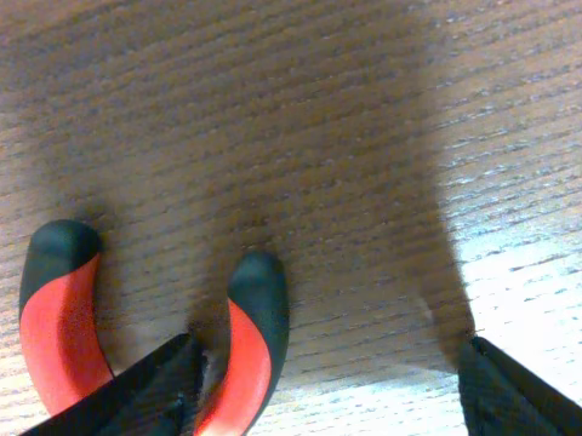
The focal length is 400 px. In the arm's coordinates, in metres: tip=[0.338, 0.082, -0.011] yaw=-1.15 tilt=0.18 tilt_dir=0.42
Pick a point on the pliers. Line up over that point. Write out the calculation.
Pliers: pixel (100, 405)
Spot straight below the gripper: (329, 353)
Offset right in the picture ≈ -0.036 m
Offset up in the picture ≈ 0.014 m (as if seen from straight overhead; perspective puts the point's pixel below the landing spot)
Picture right, in the arm's axes = (cos(yaw), sin(yaw)) = (cos(-1.15), sin(-1.15)) = (0.408, -0.913)
Picture up, in the arm's axes = (-sin(yaw), cos(yaw)) = (0.913, 0.408)
Move = offset right × picture right + offset up × picture up = -0.036 × (0.408, -0.913) + 0.014 × (0.913, 0.408) = (-0.002, 0.039) m
Target = tip + move = (0.338, 0.082) + (-0.002, 0.039) = (0.336, 0.121) m
Distance to move = √((-0.002)² + 0.039²) = 0.039 m
Lined up before moving (within 0.02 m)? 0.039 ≥ 0.02, so no
